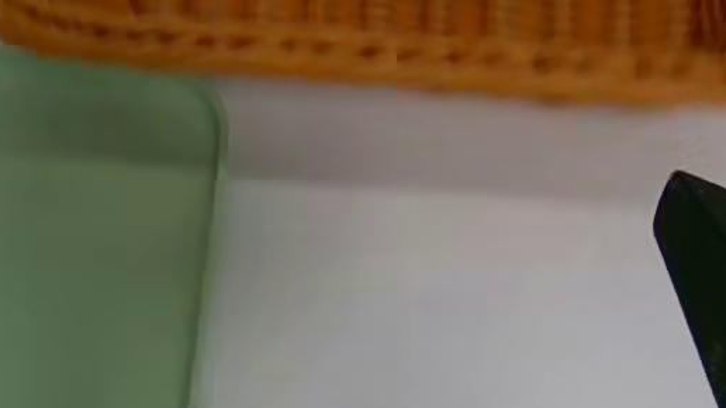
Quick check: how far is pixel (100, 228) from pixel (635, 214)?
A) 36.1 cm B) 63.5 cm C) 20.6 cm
C
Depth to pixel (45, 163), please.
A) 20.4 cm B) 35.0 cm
B
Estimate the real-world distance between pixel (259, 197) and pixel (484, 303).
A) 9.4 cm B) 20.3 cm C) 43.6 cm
A
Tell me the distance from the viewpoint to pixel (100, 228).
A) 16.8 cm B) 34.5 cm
B
